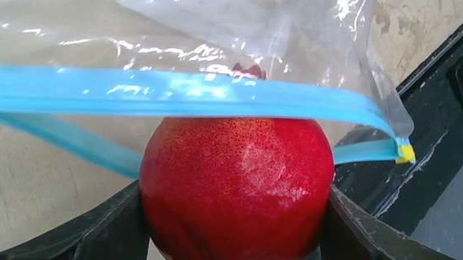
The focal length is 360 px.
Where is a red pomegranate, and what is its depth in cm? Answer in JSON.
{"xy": [236, 172], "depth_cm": 10.6}
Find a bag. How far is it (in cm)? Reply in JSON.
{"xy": [121, 24], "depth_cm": 20.7}
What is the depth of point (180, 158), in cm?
10.9
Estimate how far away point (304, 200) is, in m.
0.11
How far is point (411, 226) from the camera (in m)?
0.35
